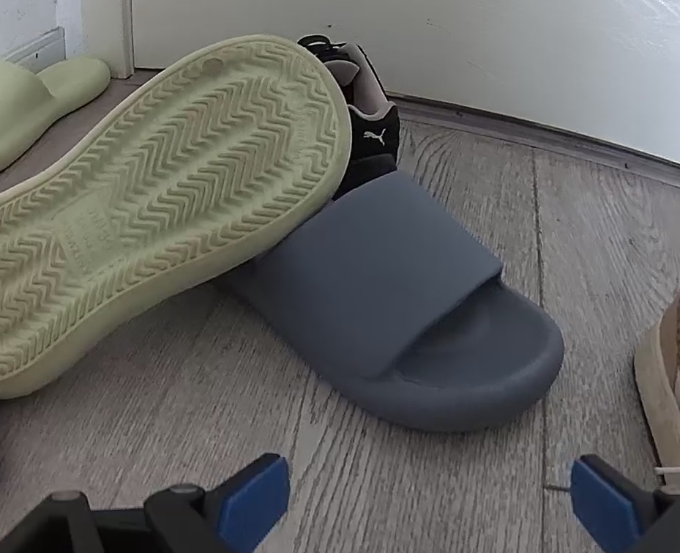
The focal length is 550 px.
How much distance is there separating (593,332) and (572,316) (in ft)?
0.060

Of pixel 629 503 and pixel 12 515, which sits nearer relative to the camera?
pixel 629 503

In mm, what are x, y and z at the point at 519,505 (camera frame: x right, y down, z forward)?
(82, 108, 232)

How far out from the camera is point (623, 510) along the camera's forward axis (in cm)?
9.2

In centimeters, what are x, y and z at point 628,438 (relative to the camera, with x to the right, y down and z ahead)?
(15.6, 8.8, 26.0)

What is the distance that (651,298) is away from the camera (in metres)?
0.353

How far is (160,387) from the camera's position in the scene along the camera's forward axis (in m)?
0.277

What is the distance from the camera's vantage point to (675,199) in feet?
1.549

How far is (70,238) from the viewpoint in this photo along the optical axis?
252 millimetres

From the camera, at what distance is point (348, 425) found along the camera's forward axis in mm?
265

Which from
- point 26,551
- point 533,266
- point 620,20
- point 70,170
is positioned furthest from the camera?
point 620,20

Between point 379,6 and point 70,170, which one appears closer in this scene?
point 70,170

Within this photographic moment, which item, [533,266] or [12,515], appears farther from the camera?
[533,266]

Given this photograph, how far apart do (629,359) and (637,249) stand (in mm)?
135

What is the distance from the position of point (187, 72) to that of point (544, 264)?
10.60 inches

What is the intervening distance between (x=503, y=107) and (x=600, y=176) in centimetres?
12.3

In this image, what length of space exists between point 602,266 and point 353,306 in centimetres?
22.3

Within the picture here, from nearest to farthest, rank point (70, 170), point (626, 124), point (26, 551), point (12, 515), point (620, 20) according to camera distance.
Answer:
1. point (26, 551)
2. point (12, 515)
3. point (70, 170)
4. point (620, 20)
5. point (626, 124)

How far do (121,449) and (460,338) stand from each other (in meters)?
0.181

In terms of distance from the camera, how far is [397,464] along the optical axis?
248 millimetres

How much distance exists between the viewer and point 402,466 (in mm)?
248

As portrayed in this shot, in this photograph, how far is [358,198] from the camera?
273 mm

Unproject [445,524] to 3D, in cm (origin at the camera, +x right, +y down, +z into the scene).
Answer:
(4.5, 11.1, 22.5)
